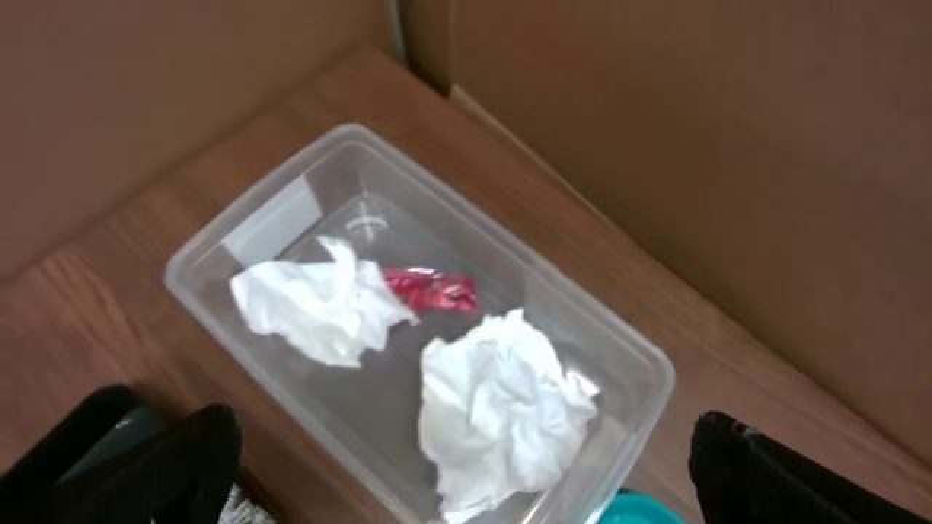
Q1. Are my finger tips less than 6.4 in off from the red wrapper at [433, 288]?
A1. no

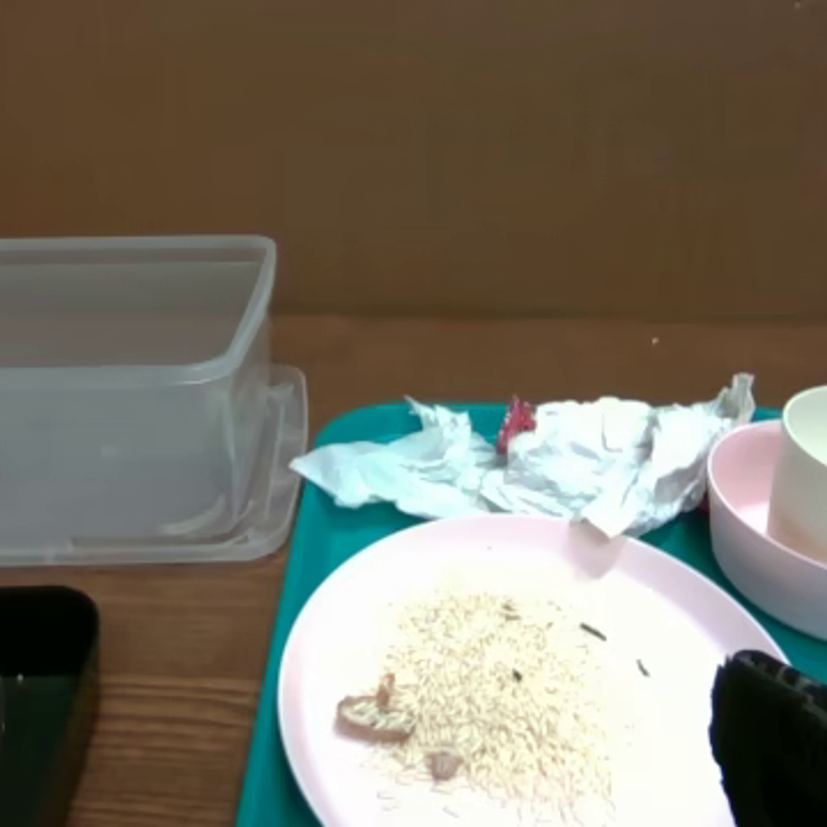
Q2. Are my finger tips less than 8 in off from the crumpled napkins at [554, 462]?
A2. no

